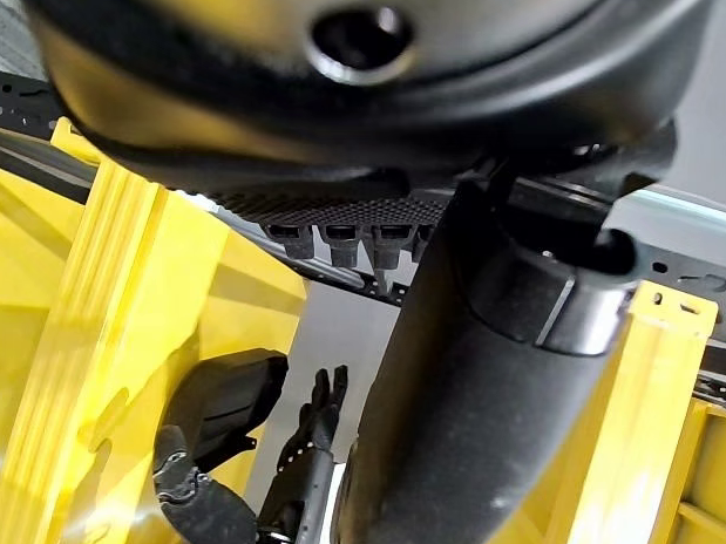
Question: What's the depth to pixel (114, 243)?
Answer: 27.9 cm

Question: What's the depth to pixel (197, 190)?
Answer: 7.3 cm

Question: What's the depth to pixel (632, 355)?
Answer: 23.4 cm

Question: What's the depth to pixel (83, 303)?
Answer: 27.5 cm

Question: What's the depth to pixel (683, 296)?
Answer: 23.5 cm

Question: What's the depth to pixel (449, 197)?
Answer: 6.9 cm

